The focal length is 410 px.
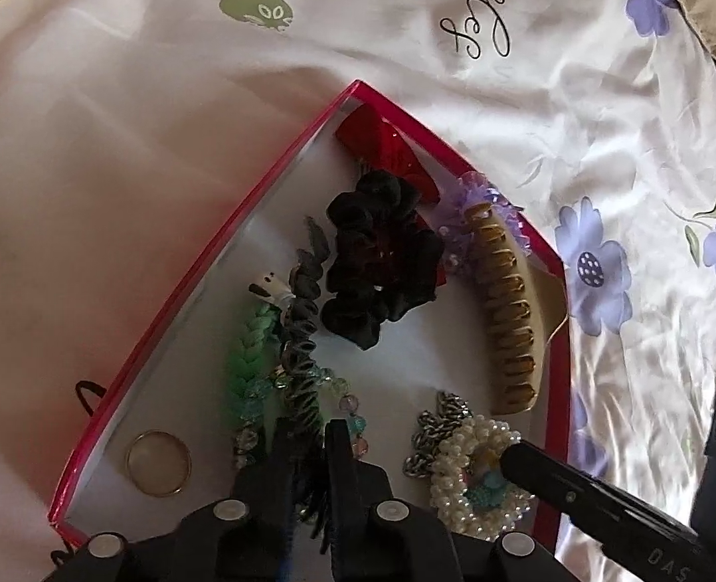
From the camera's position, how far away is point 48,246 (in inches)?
4.84

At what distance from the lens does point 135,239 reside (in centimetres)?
14.6

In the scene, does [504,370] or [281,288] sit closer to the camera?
[281,288]

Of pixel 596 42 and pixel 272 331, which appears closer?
pixel 272 331

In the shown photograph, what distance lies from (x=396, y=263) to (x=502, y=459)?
105 mm

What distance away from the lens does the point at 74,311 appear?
121 millimetres

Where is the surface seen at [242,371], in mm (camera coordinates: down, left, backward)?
(29, 41, -141)

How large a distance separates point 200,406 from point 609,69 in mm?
518

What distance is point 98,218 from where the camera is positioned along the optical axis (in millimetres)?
140

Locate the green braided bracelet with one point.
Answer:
[251,342]

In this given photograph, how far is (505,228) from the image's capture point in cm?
23.2

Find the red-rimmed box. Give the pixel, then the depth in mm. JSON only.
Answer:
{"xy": [206, 295], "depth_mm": 150}

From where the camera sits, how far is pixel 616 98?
38.3 cm

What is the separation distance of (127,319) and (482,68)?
0.376m

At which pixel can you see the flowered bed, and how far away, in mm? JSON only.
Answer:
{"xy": [65, 189], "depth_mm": 135}

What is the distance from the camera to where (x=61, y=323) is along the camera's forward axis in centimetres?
11.6

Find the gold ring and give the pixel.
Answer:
(161, 489)

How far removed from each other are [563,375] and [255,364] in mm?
198

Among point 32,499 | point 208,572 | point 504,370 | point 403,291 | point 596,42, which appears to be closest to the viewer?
point 208,572

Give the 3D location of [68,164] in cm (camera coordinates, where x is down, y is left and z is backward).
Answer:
(-5.8, 12.2, -13.9)

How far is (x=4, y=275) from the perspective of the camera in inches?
4.26
